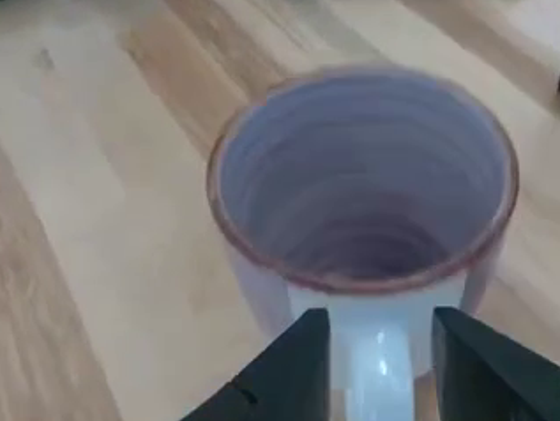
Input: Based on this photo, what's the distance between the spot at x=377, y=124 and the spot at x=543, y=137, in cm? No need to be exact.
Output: 15 centimeters
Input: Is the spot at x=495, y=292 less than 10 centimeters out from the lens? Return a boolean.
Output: false
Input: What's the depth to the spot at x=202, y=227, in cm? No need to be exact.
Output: 29 centimeters
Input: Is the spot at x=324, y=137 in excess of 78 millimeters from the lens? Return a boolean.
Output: true
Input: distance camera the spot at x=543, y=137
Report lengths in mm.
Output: 296 millimeters
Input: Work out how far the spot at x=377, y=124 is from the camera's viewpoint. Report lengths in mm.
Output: 191 millimeters
